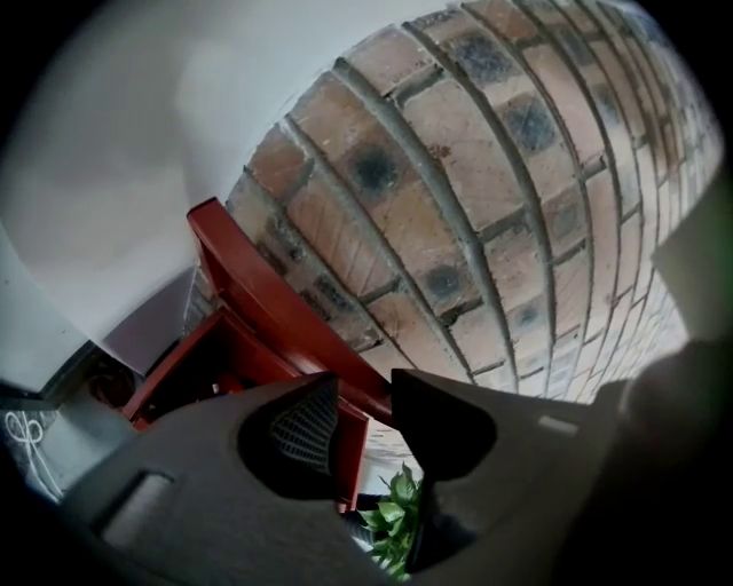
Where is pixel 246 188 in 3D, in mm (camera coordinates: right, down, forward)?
(-113, -95, 133)

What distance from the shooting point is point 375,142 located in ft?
0.336

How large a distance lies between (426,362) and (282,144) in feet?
0.921

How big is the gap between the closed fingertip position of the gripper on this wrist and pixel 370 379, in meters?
0.014

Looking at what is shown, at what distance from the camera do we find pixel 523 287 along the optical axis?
13.4 cm

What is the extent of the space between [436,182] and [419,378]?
0.127 metres

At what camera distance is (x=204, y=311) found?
0.266 m

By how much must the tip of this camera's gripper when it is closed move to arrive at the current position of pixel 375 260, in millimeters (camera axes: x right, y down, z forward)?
(0, -78, 41)

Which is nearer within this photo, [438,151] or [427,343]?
[438,151]

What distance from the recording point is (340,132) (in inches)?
3.98

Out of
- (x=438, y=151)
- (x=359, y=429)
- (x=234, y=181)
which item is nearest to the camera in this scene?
(x=438, y=151)

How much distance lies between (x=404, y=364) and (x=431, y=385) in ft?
0.554

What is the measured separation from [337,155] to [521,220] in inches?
6.07

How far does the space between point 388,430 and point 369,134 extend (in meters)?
0.584

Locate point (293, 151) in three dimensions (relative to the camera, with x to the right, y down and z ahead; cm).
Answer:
(-5.8, -11.0, 11.2)

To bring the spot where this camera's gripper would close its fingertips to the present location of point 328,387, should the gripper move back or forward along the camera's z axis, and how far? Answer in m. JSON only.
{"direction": "back", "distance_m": 0.029}

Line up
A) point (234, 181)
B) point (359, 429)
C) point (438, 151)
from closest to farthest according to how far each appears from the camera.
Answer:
point (438, 151) → point (234, 181) → point (359, 429)

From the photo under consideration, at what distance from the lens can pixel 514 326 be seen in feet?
0.517

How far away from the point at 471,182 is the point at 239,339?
30.9 cm

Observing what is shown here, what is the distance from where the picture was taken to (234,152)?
0.100 meters

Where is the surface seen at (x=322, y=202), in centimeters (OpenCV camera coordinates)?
(-3.5, -7.1, 13.2)

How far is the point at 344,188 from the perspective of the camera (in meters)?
0.123

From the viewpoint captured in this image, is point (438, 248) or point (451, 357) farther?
point (451, 357)

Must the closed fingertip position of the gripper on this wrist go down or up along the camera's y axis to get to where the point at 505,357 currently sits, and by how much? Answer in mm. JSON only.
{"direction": "down", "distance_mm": 39}

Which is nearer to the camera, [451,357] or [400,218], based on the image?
[400,218]

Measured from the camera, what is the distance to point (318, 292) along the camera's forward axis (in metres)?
0.181

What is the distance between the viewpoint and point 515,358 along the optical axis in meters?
0.182
